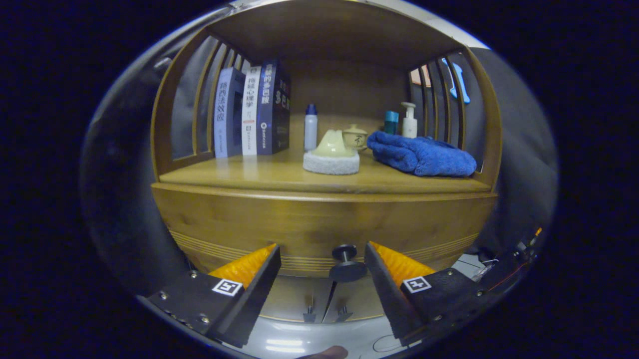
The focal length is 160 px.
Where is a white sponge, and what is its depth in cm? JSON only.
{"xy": [331, 162], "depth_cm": 18.9}
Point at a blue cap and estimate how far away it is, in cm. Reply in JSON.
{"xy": [311, 109], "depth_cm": 35.6}
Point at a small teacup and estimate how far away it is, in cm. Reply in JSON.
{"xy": [355, 137], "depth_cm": 37.2}
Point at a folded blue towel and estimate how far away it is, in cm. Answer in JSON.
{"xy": [422, 154], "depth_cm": 19.1}
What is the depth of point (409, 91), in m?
0.409
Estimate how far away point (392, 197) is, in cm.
15.5
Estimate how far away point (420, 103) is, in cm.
39.7
